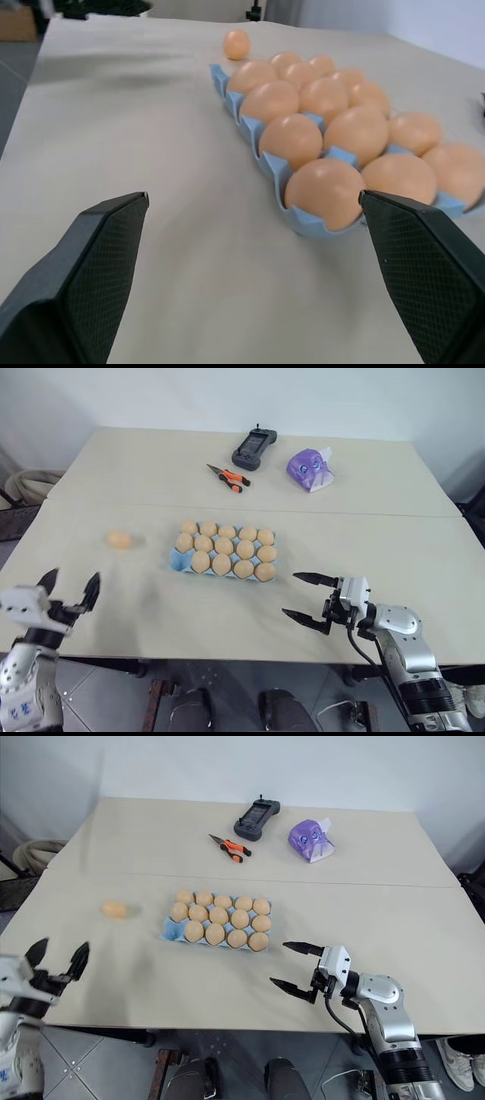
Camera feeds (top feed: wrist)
What distance separates the carton at (x=304, y=222) from the camera? Round it.
Answer: 16 centimetres.
Find the distance between pixel (x=396, y=257) and the camera. Round it.
Answer: 8 centimetres.
So how far away from us is pixel (x=250, y=260) in this picture? Round it.
Answer: 17 centimetres.
For this image, determine the depth of pixel (x=190, y=225). Round it.
Answer: 18 centimetres.
Pixel (x=122, y=94) — depth? Round it.
Answer: 31 centimetres.
Can you measure the carton at (x=304, y=222) to pixel (x=381, y=190)? Round it.
Answer: 5 centimetres.
